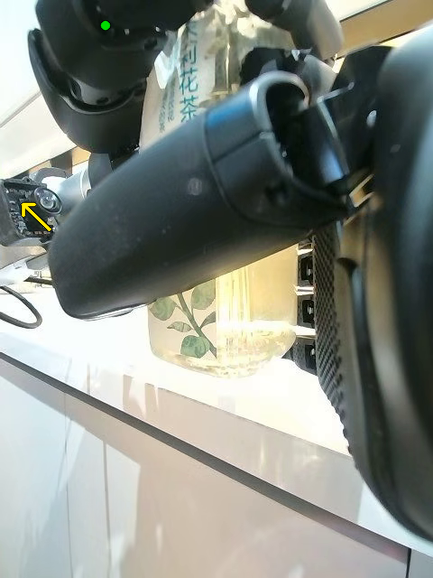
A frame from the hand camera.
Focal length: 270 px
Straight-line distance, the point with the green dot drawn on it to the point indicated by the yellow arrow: 12.9 cm.
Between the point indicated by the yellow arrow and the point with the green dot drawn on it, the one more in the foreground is the point with the green dot drawn on it.
